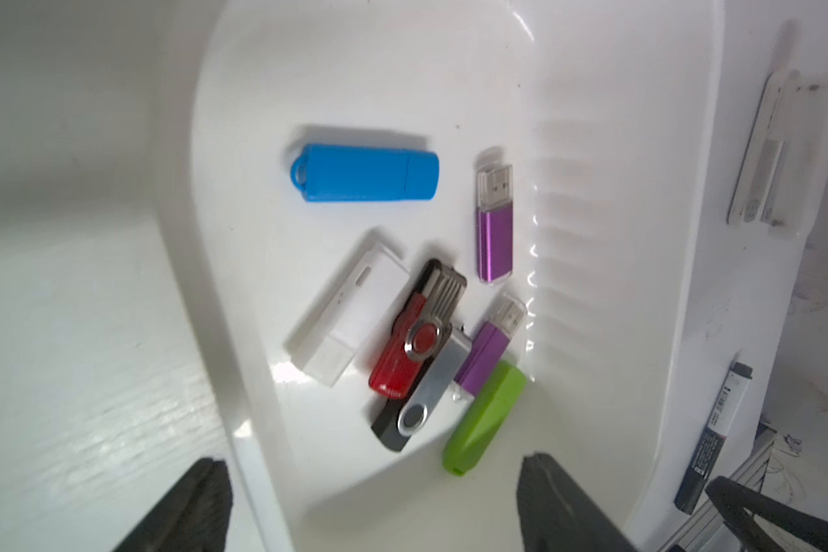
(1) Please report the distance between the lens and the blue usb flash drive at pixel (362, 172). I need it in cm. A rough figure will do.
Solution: Around 15 cm
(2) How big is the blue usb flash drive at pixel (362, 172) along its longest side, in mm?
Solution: Around 55 mm
